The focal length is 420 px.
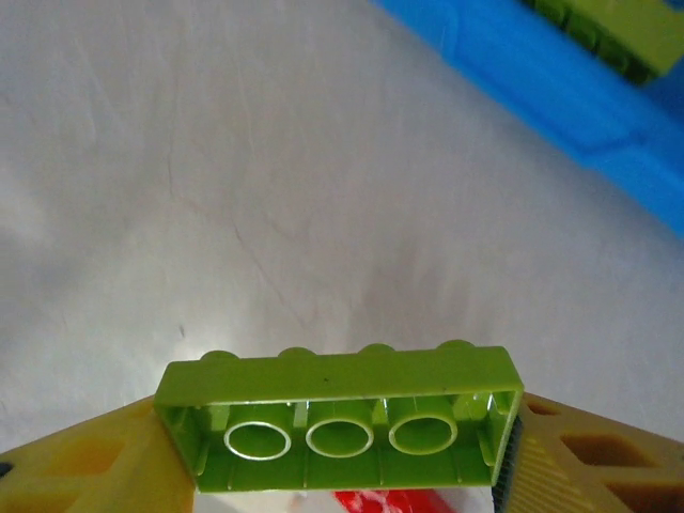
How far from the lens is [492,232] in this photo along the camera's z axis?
0.19 meters

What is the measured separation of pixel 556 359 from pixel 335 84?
16.5 centimetres

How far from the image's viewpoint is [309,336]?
20.5cm

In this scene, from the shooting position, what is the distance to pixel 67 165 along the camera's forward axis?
0.21 m

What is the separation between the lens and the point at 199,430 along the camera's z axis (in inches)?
3.37

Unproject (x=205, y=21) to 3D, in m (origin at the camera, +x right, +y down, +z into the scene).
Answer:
(-0.063, -0.113, 0.200)

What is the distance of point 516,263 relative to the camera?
0.19 metres

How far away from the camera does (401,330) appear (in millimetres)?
200

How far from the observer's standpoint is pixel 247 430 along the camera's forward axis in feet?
0.28

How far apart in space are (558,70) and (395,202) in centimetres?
8.4

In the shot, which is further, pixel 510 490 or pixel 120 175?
pixel 120 175

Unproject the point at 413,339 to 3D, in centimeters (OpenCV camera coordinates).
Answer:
(3.6, 3.9, 20.0)

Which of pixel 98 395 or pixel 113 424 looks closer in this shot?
pixel 113 424

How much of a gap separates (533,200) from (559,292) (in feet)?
0.14

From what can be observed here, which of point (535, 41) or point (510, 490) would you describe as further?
point (535, 41)

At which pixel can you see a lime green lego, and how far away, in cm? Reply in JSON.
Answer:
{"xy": [342, 425], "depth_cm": 8.5}

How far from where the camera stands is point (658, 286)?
18.8 cm

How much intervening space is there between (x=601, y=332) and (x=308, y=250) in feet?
0.46
